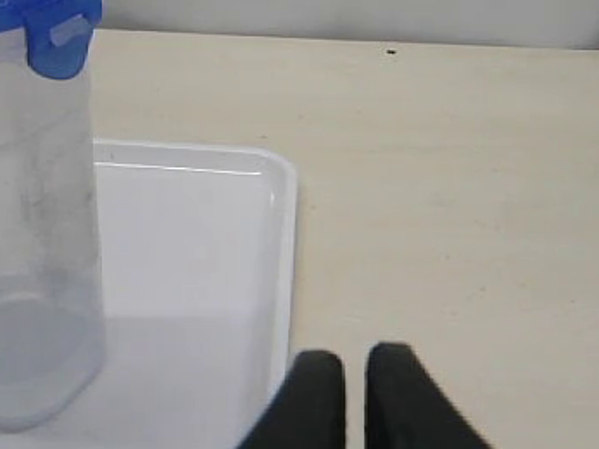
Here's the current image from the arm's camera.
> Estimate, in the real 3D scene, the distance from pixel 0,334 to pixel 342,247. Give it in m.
Roughly 0.199 m
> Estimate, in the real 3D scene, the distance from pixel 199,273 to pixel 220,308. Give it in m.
Roughly 0.030 m
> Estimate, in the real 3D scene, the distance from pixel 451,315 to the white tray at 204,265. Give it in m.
Roughly 0.130 m
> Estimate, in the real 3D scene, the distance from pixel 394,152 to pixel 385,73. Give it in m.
Roughly 0.120 m
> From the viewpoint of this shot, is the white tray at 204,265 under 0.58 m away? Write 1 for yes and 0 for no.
1
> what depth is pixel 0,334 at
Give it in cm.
Roughly 31.8 cm
